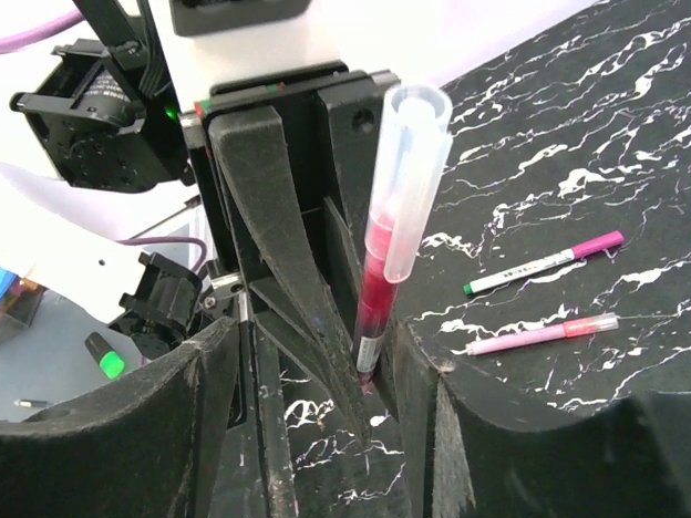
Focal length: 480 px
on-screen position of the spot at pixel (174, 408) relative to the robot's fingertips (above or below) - below
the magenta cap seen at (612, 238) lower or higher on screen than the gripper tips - higher
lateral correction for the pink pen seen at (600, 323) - right
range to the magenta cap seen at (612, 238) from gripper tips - 36.4 cm
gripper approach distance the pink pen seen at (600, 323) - 12.6 cm
